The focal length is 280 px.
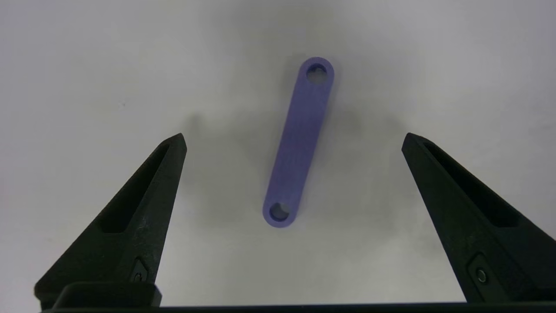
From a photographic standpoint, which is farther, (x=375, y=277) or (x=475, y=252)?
(x=375, y=277)

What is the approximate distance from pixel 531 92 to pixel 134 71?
20.6 centimetres

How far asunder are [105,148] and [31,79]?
0.196 feet

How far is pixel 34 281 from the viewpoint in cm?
16.3

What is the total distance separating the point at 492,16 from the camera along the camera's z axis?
0.138 m

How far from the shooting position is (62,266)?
0.213 feet

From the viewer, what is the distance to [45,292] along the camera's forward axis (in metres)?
0.060

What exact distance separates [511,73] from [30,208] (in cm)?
27.1

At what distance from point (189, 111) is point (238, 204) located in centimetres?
5.7

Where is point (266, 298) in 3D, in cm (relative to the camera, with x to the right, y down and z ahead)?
(-0.5, 7.8, 15.2)

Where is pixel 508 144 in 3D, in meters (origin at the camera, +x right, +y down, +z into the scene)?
(0.117, -0.005, 0.139)

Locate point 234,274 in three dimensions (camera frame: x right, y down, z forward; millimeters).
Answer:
(-22, 66, 153)

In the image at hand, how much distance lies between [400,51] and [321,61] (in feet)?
0.136

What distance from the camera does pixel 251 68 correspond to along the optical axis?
14.9cm

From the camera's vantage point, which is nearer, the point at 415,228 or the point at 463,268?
the point at 463,268

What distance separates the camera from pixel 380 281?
146 mm

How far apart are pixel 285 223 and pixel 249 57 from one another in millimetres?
89

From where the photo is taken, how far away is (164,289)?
0.156 m

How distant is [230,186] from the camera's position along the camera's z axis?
0.497 feet

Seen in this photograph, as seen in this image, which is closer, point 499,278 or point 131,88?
point 499,278

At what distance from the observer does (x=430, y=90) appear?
0.465ft
